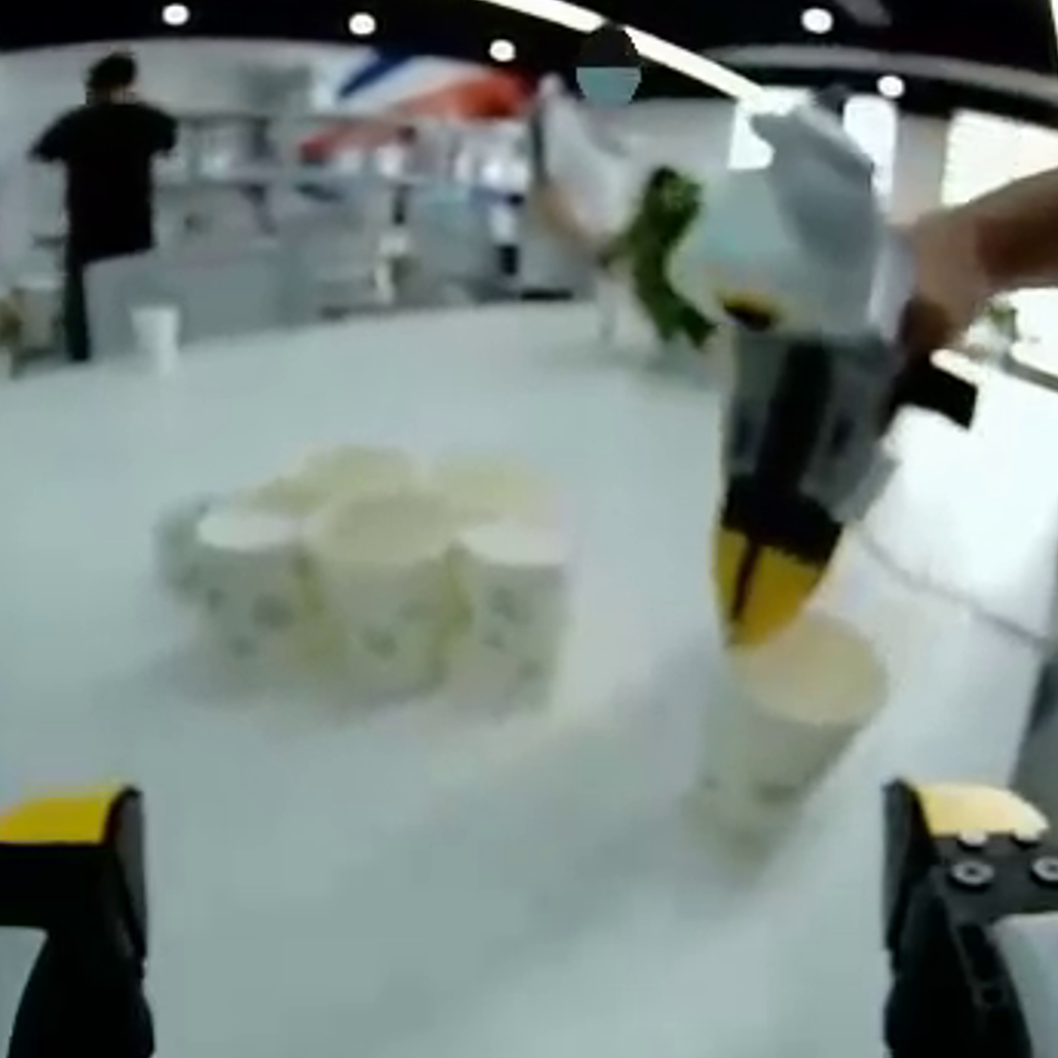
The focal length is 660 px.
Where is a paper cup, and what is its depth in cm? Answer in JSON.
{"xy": [507, 642], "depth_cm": 30.0}
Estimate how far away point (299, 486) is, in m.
0.346
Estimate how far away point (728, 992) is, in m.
0.179
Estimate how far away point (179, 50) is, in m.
3.508
